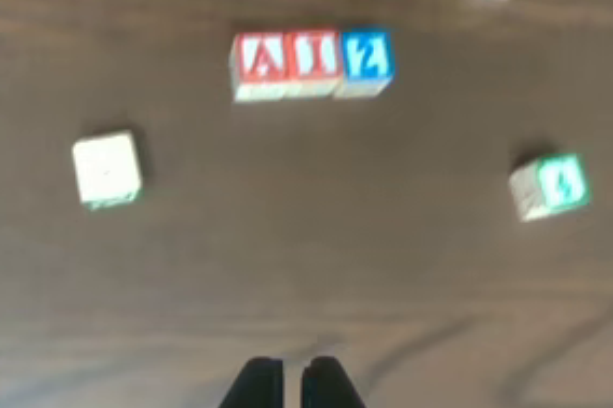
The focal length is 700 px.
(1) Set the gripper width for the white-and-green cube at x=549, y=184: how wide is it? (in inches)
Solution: About 1.6 in
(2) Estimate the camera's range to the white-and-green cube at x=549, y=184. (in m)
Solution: About 0.409 m
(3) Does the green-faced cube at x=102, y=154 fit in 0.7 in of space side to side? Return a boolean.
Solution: False
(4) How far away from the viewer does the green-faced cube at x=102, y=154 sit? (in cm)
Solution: About 36.4 cm
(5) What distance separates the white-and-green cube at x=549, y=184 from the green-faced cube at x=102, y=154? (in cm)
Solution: About 25.4 cm
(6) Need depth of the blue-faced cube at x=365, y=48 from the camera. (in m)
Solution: About 0.408 m
